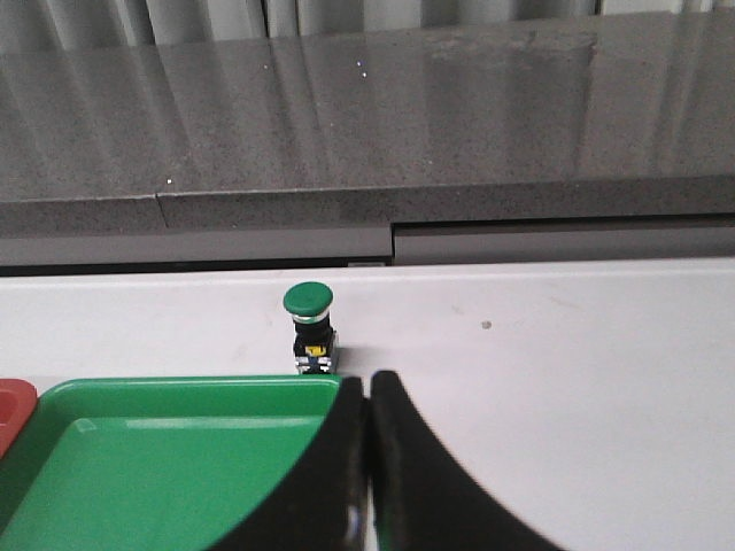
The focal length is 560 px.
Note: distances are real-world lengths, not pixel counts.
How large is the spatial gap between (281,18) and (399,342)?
0.753m

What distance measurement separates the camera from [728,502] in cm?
35.6

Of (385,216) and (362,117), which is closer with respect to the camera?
(385,216)

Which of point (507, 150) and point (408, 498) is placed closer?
point (408, 498)

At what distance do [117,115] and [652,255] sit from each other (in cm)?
67.2

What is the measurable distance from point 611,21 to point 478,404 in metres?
0.793

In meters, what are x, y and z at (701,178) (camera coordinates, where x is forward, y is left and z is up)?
(0.494, -0.292, 0.073)

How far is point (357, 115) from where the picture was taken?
68.5 centimetres

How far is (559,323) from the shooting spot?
0.499 metres

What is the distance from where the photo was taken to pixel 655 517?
353 millimetres

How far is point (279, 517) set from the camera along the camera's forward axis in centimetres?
6.8

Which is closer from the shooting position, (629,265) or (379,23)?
(629,265)

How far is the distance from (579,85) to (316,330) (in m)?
0.485

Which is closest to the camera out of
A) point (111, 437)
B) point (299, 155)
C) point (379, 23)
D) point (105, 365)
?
point (111, 437)

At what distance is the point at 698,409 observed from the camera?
41.4cm

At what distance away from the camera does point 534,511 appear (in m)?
0.363

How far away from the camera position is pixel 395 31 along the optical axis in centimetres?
101.2

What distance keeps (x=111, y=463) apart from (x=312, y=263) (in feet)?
0.890

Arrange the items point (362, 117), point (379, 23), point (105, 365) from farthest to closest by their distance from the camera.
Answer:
1. point (379, 23)
2. point (362, 117)
3. point (105, 365)

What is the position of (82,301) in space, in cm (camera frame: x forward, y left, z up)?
(58.8, 29.1, -4.0)

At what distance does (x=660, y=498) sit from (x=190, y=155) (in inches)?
21.08

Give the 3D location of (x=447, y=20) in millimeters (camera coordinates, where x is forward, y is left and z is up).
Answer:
(1031, -151, 439)

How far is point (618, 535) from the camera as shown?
1.135ft
